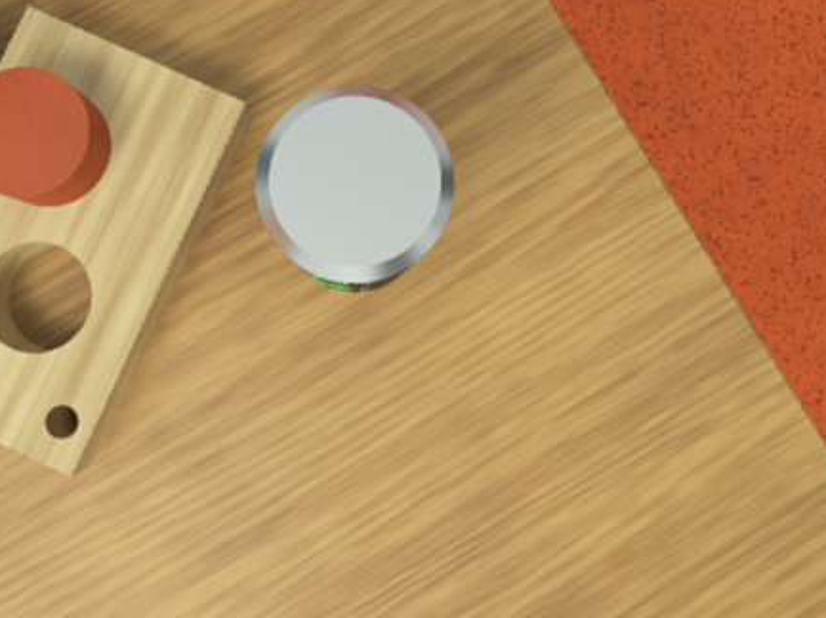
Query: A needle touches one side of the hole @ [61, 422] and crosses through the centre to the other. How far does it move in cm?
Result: 1.2 centimetres.
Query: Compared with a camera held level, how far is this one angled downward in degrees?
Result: 87°.
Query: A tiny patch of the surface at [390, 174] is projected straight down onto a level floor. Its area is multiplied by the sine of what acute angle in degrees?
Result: 90°.
